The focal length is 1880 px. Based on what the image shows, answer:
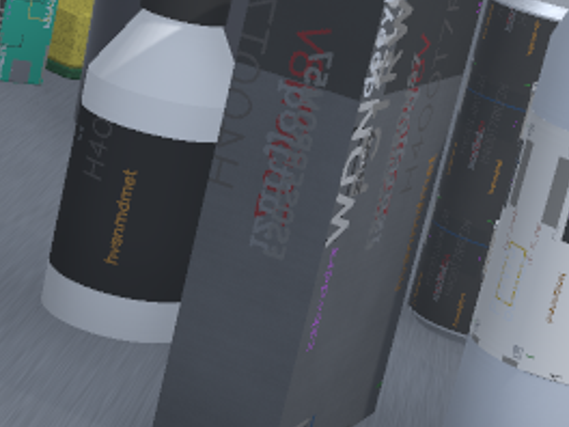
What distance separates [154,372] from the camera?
24.34 inches

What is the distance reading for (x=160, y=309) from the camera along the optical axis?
64.1 cm

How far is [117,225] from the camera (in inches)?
24.81

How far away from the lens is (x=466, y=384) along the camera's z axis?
1.957 ft

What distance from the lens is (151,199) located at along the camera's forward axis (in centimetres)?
62.7

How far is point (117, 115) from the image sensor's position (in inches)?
24.55

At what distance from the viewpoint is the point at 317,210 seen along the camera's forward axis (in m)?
0.525

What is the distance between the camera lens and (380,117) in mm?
536
